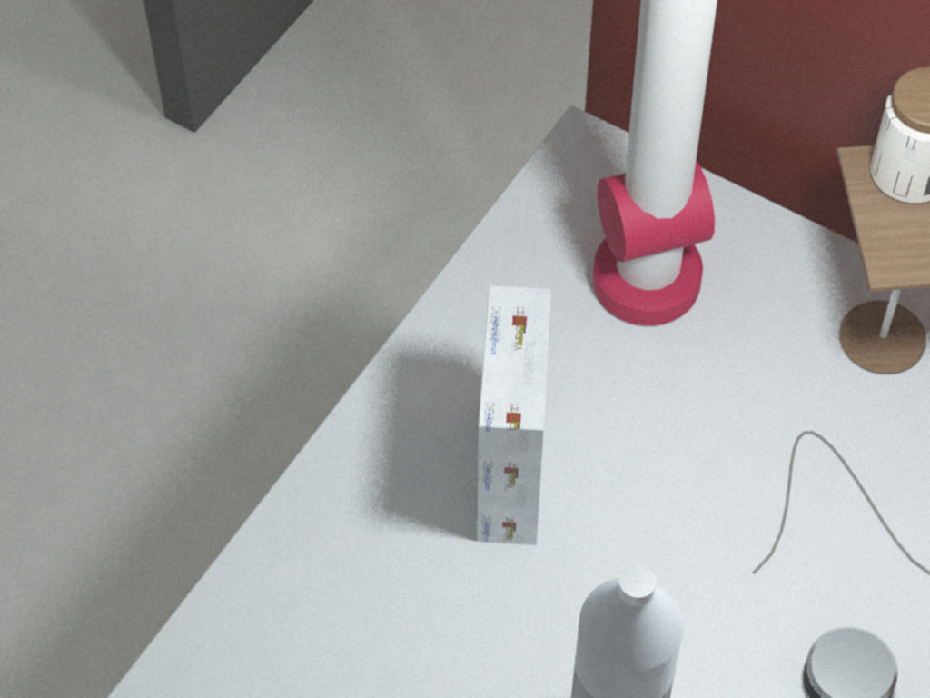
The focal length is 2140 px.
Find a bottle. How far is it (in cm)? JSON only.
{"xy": [628, 639], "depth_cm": 175.5}
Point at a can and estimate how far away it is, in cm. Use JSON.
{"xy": [850, 665], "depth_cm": 198.8}
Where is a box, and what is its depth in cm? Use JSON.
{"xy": [512, 413], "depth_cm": 192.1}
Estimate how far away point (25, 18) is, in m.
3.33
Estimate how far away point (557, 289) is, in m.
2.26
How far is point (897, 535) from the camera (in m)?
2.10
